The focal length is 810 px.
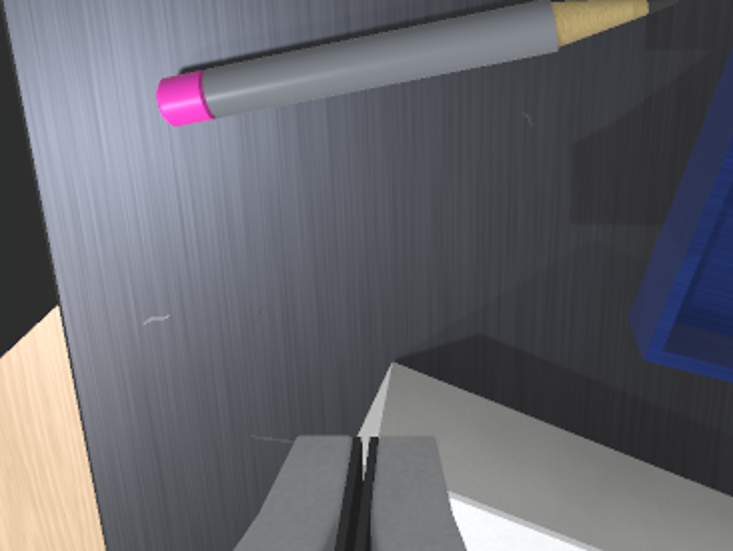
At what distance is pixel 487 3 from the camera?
16.3 centimetres

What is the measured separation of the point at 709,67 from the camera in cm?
16.2

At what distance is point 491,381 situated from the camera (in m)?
0.200

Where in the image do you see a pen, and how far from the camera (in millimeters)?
(391, 57), 160 millimeters

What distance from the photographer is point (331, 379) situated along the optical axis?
206 millimetres

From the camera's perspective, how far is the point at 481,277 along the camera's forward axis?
0.189 meters

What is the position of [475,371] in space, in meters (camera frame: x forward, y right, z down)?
(0.199, 0.027, 0.023)

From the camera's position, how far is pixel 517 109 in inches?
6.74

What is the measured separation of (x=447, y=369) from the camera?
20.0cm

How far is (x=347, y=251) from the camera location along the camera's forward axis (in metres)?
0.190
